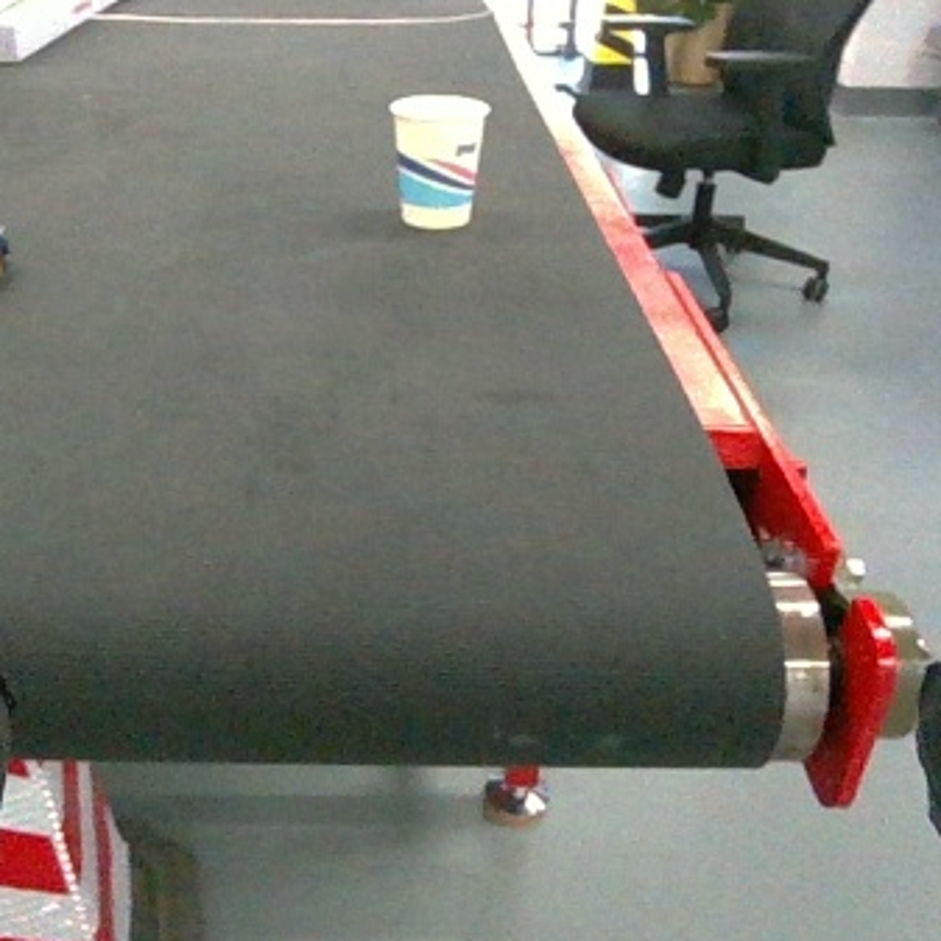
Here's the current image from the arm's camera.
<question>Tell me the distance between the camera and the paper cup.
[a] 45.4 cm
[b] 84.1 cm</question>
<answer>[b] 84.1 cm</answer>
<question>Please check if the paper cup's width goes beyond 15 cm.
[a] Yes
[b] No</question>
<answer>[b] No</answer>
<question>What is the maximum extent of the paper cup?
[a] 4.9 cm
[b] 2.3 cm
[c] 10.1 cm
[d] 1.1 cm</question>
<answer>[c] 10.1 cm</answer>
